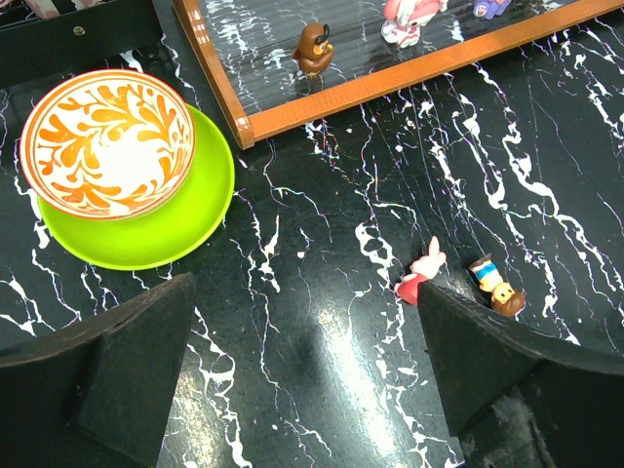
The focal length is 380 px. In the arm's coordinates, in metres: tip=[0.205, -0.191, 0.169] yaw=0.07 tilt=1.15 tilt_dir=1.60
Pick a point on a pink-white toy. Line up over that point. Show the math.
Pink-white toy: pixel (406, 15)
Where the gripper would land: (288, 318)
Gap right in the picture ≈ 0.086 m
Gap up in the picture ≈ 0.243 m
Picture right, in the arm's axes = (cos(yaw), sin(yaw)) = (cos(0.07), sin(0.07)) = (0.998, 0.070)
Picture up, in the arm's axes = (-sin(yaw), cos(yaw)) = (-0.070, 0.998)
Move = gap right * picture right + gap up * picture up = 0.086 * (0.998, 0.070) + 0.243 * (-0.070, 0.998) = (0.069, 0.249) m
Target = tip + move = (0.205, -0.191) + (0.069, 0.249) = (0.274, 0.058) m
Distance to move = sqrt(0.069^2 + 0.249^2) = 0.258 m
Lined up before the move (within 0.02 m)? 0.258 >= 0.02, so no
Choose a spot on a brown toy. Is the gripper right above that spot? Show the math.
Brown toy: pixel (313, 54)
Where the gripper would land: (288, 318)
Gap right in the picture ≈ 0.010 m
Gap up in the picture ≈ 0.205 m
Picture right, in the arm's axes = (cos(yaw), sin(yaw)) = (cos(0.07), sin(0.07)) = (0.998, 0.070)
Picture up, in the arm's axes = (-sin(yaw), cos(yaw)) = (-0.070, 0.998)
Move = gap right * picture right + gap up * picture up = 0.010 * (0.998, 0.070) + 0.205 * (-0.070, 0.998) = (-0.004, 0.205) m
Target = tip + move = (0.205, -0.191) + (-0.004, 0.205) = (0.201, 0.014) m
Distance to move = sqrt((-0.004)^2 + 0.205^2) = 0.205 m
Lined up (within 0.02 m)? 0.205 >= 0.02, so no
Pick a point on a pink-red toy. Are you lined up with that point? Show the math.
Pink-red toy: pixel (425, 267)
Where the gripper would land: (288, 318)
Gap right in the picture ≈ 0.107 m
Gap up in the picture ≈ 0.042 m
Picture right, in the arm's axes = (cos(yaw), sin(yaw)) = (cos(0.07), sin(0.07)) = (0.998, 0.070)
Picture up, in the arm's axes = (-sin(yaw), cos(yaw)) = (-0.070, 0.998)
Move = gap right * picture right + gap up * picture up = 0.107 * (0.998, 0.070) + 0.042 * (-0.070, 0.998) = (0.104, 0.049) m
Target = tip + move = (0.205, -0.191) + (0.104, 0.049) = (0.309, -0.142) m
Distance to move = sqrt(0.104^2 + 0.049^2) = 0.115 m
Lined up (within 0.02 m)? 0.115 >= 0.02, so no
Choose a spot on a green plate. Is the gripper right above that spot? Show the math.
Green plate: pixel (152, 239)
Where the gripper would land: (288, 318)
Gap right in the picture ≈ -0.111 m
Gap up in the picture ≈ 0.059 m
Picture right, in the arm's axes = (cos(yaw), sin(yaw)) = (cos(0.07), sin(0.07)) = (0.998, 0.070)
Picture up, in the arm's axes = (-sin(yaw), cos(yaw)) = (-0.070, 0.998)
Move = gap right * picture right + gap up * picture up = -0.111 * (0.998, 0.070) + 0.059 * (-0.070, 0.998) = (-0.115, 0.051) m
Target = tip + move = (0.205, -0.191) + (-0.115, 0.051) = (0.090, -0.140) m
Distance to move = sqrt((-0.115)^2 + 0.051^2) = 0.126 m
Lined up (within 0.02 m)? 0.126 >= 0.02, so no
